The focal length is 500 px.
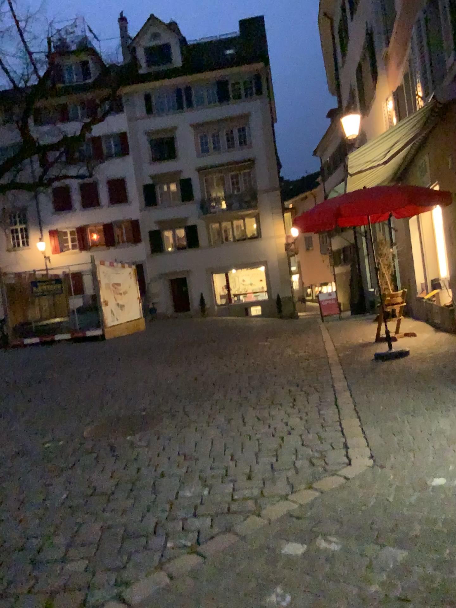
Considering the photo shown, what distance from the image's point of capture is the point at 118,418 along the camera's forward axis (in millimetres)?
4883

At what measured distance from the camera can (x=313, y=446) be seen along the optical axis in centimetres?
354

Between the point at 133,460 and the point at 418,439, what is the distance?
2.01 metres

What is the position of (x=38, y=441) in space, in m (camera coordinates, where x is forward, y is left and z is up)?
(4.39, 1.65, -1.26)

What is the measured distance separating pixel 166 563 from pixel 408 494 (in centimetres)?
127

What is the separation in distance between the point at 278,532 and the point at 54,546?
118cm

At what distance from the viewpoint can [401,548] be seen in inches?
84.4

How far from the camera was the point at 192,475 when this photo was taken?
332cm

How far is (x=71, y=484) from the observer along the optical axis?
3424 millimetres

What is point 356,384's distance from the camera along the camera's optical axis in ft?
15.9

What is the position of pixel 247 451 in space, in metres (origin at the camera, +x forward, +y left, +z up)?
(3.62, -0.14, -1.11)

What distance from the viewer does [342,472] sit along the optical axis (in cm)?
302

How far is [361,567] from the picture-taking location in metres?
2.06

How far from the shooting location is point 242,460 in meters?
3.45

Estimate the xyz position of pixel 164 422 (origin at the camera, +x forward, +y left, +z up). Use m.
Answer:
(4.60, 0.57, -1.14)
